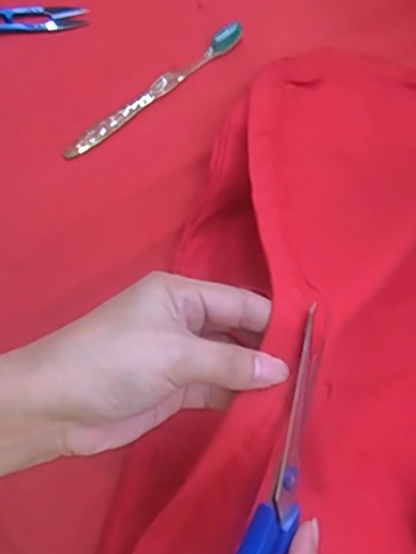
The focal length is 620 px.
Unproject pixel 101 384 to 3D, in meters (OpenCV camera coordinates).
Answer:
(-0.043, 0.044, 0.252)

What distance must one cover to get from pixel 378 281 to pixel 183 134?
227mm

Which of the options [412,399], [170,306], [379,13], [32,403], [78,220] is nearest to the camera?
[32,403]

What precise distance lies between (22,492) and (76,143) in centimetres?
25.3

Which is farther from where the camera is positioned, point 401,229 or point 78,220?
point 78,220

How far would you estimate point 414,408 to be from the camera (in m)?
0.40

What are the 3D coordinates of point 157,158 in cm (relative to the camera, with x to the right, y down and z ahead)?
(-4.0, -9.3, 47.8)

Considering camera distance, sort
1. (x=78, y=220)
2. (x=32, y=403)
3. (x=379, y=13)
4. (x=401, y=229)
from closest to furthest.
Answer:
1. (x=32, y=403)
2. (x=401, y=229)
3. (x=78, y=220)
4. (x=379, y=13)

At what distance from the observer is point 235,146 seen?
1.424 feet

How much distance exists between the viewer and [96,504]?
1.296 feet

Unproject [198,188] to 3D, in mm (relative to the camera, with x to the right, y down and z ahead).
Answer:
(-7, -68, 472)

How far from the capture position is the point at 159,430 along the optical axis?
1.306 ft

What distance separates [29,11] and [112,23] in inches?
2.76

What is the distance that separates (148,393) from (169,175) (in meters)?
0.25

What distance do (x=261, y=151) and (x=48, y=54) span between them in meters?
0.21

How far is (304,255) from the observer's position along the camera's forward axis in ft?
1.11

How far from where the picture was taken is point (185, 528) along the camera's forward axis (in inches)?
13.49

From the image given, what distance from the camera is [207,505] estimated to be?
0.33 metres

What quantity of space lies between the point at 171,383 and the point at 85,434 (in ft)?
0.14

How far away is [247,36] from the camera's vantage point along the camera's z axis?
1.717ft

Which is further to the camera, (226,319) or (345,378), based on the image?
(345,378)

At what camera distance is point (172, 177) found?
0.47m

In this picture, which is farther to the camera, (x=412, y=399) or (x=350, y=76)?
(x=350, y=76)
